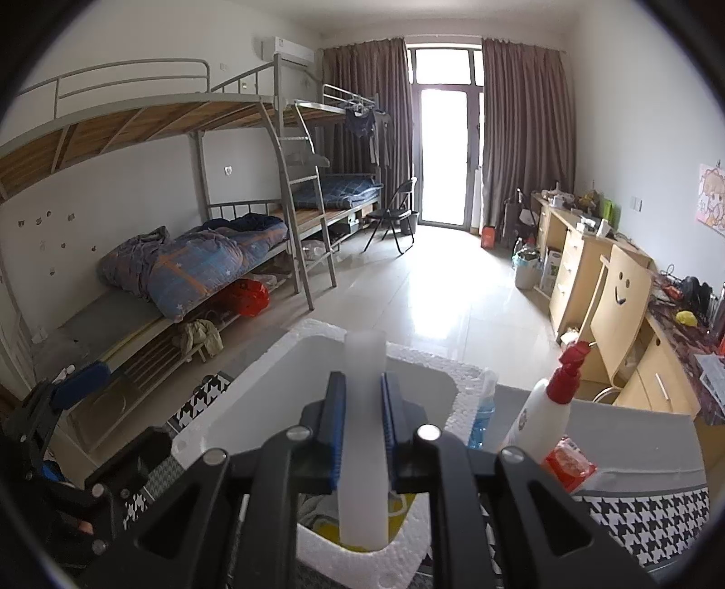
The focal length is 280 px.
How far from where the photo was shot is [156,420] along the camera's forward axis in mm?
1061

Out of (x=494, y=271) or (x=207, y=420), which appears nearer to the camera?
(x=207, y=420)

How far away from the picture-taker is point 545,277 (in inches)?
77.10

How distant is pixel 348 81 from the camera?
280.1 cm

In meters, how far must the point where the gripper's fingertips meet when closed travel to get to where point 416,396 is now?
0.102

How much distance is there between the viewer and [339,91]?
6.617 feet

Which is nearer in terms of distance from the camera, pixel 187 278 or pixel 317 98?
pixel 187 278

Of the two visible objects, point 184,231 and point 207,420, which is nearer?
point 207,420

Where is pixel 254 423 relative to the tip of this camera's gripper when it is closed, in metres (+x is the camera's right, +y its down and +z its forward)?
(-0.090, 0.058, 0.073)

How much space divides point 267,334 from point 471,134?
3.535m

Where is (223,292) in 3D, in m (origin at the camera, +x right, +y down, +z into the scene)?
(-0.935, -0.111, 1.697)

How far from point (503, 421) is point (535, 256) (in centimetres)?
220.9

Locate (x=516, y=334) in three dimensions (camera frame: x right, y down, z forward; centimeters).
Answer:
(101.4, 17.0, 164.0)

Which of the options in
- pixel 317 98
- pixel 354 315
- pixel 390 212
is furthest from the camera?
pixel 317 98

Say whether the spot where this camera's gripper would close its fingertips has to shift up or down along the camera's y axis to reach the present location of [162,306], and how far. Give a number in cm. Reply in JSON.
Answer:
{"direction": "up", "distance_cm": 4.8}

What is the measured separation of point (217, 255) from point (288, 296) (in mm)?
914

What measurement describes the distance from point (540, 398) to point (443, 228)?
3666 mm

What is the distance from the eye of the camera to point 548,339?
1.572m

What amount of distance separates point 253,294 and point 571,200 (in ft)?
9.167

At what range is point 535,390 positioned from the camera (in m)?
0.202

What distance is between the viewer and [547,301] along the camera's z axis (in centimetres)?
195.5

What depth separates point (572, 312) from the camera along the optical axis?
1.372 m

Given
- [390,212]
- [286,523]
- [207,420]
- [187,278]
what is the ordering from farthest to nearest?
[390,212]
[187,278]
[207,420]
[286,523]

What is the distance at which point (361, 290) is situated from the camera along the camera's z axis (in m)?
2.159

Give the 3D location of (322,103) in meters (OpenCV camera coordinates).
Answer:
(-0.338, -1.707, 1.824)

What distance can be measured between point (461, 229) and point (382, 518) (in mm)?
3793

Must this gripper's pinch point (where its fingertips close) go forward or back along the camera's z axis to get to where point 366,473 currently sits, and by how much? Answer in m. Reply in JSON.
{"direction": "back", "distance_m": 0.022}
